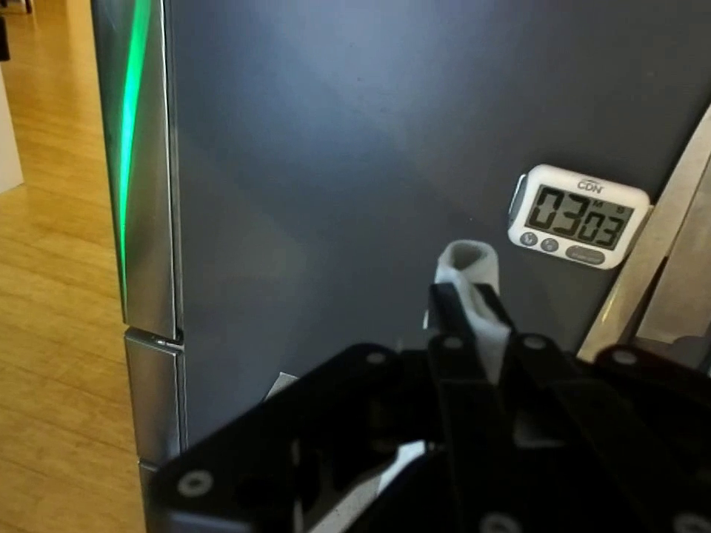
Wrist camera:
1. Compute the norm of the vector from the dark panel at (326, 185) to the white timer at (583, 215). I need it in millimetres.
196
2. What is the depth value of the dark panel at (326, 185) in millimetres?
444
3. From this vantage point, how far off is the white timer at (583, 215) in millimetres?
370
4. Based on this photo, what's the distance between the spot at (215, 186) and the spot at (61, 170) in millimetres?
2537
5. Is the spot at (556, 299) less than 1000 mm out from the lens?
Yep.
6. depth from camera for the spot at (86, 230)
I need it in millimetres.
2248
7. How much farther from the viewer is the spot at (390, 194) than the spot at (513, 42) in millimetres?
79
8. Give the depth of the spot at (61, 170) relative to the camera. I need it in millimetres.
2631
